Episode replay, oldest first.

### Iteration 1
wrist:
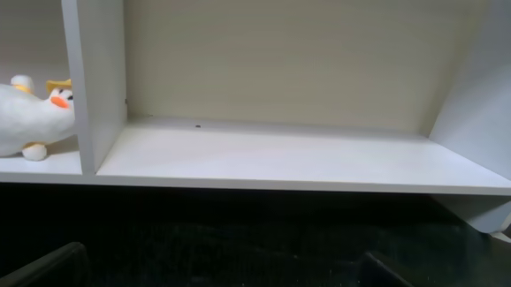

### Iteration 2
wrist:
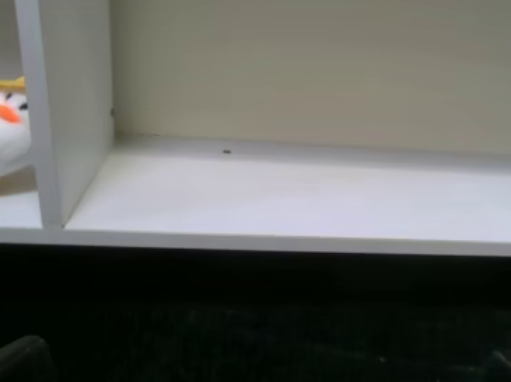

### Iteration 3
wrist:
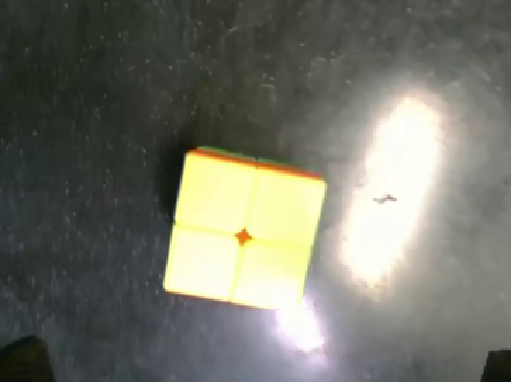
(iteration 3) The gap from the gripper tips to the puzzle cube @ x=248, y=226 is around 74 millimeters.
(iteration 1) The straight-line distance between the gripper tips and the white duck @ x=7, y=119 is 295 millimeters.
